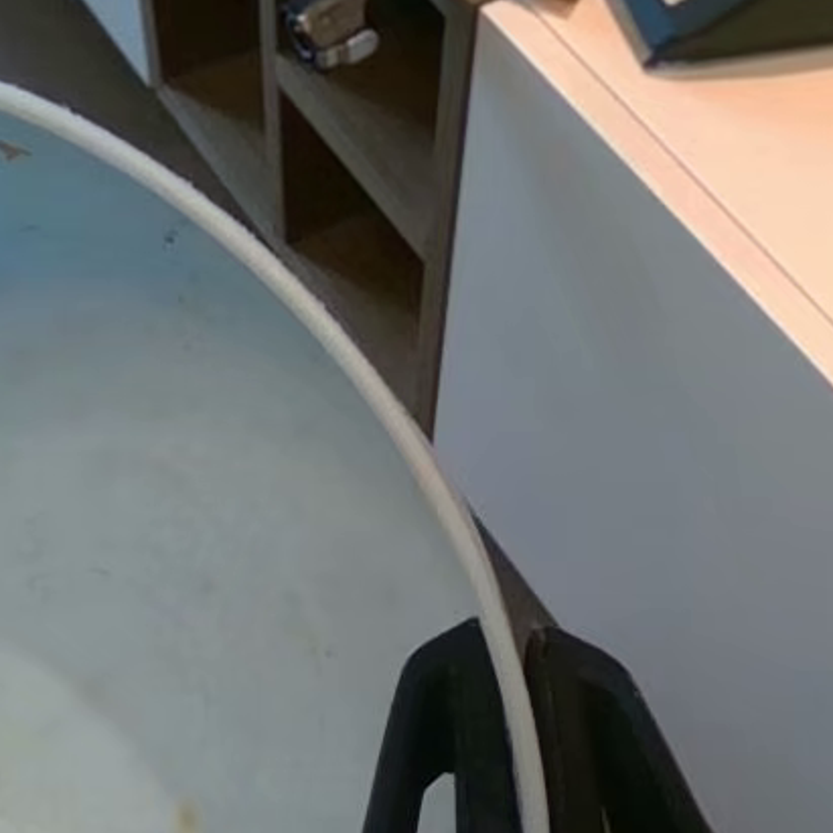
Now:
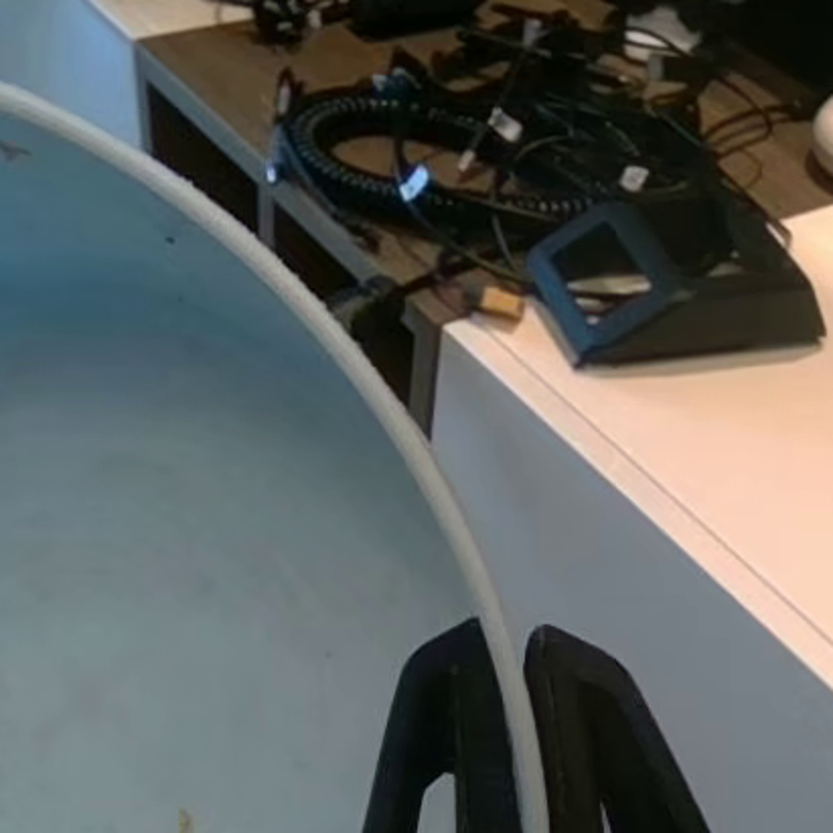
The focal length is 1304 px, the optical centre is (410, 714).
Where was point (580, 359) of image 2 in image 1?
[653, 55]
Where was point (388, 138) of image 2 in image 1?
out of view
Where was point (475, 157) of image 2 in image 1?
out of view
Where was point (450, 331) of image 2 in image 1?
[490, 15]
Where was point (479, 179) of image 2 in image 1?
out of view
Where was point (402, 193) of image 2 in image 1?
out of view
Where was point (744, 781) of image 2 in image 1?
[826, 596]
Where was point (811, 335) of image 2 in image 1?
out of view
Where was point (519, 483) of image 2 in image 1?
[573, 218]
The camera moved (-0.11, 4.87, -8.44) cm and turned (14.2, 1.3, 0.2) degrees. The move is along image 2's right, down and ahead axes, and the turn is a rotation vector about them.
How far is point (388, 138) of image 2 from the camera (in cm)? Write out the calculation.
Match in image 1: out of view, so can't triangulate
Depth by eye: about 78.2 cm
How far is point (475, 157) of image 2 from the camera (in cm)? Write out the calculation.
Match in image 1: out of view, so can't triangulate
Depth by eye: about 77.0 cm
